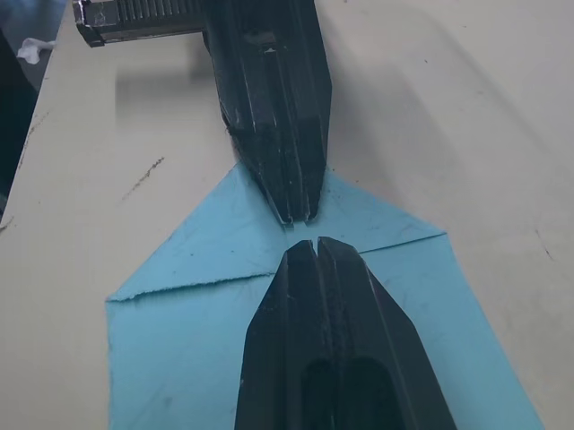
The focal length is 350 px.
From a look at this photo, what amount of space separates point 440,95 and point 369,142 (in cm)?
4.6

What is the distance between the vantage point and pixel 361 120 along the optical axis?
0.13m

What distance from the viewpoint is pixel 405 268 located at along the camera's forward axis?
0.10m

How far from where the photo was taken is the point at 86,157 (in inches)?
4.55

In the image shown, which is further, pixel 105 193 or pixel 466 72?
pixel 466 72

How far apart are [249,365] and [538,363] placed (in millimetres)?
81

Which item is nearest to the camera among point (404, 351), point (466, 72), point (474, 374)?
point (404, 351)

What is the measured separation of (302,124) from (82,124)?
81 millimetres

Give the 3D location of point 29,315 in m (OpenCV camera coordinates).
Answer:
(-0.065, 0.026, 0.088)

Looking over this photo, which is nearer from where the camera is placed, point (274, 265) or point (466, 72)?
point (274, 265)

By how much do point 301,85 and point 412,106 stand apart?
6.5 centimetres

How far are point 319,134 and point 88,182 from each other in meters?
0.07

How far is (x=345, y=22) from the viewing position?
167 millimetres

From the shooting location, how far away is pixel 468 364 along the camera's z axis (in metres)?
0.09

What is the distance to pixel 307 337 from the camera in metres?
0.06

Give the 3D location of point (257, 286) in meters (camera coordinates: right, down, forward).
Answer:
(-0.008, 0.020, 0.094)

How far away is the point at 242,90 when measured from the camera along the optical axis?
9.8 cm

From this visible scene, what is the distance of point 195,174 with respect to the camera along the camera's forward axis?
114 millimetres

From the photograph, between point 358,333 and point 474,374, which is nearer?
point 358,333

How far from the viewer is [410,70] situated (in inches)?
6.04

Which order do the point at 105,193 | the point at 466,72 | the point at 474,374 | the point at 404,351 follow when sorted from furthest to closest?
the point at 466,72 → the point at 105,193 → the point at 474,374 → the point at 404,351

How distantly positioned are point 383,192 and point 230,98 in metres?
0.06

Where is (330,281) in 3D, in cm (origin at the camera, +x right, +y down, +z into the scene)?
(0.9, 1.4, 7.3)
